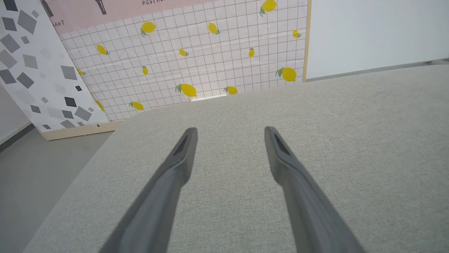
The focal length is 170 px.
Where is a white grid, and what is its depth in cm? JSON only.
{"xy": [217, 66], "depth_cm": 94.9}
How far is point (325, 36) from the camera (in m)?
1.038
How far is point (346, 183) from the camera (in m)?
0.221
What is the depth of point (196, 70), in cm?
95.6
